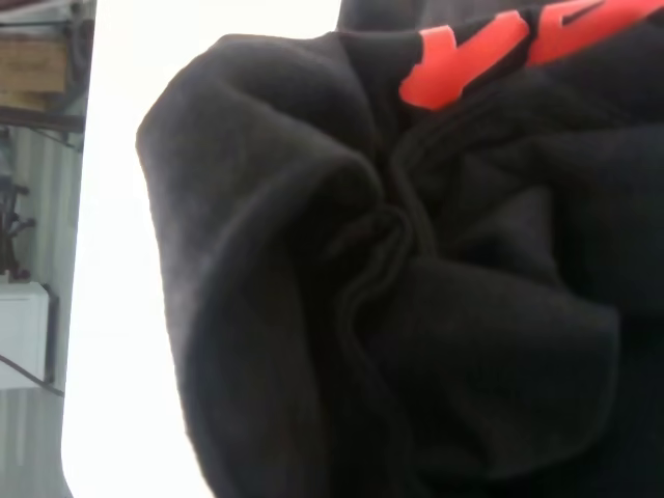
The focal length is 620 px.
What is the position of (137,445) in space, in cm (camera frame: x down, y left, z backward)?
(14.4, 14.4, -47.3)

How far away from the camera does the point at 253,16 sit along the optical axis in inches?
13.46

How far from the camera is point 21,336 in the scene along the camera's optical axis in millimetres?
2090

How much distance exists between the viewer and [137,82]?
48.1cm

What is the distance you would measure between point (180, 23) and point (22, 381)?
2.037 meters

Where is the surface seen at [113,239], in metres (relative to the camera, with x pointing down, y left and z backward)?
(-0.012, 0.174, -0.507)

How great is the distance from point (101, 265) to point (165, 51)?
189 mm

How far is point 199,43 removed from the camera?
0.394 meters

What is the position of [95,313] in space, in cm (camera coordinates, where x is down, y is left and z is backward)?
(5.1, 19.8, -53.3)

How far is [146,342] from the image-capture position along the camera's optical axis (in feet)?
1.512

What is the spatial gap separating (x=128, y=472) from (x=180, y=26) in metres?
0.332

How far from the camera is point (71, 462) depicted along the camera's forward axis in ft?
1.939

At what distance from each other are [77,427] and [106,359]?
0.102 m

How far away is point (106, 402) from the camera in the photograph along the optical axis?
1.704 ft

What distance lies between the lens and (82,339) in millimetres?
562

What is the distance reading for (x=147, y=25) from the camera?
46.7cm
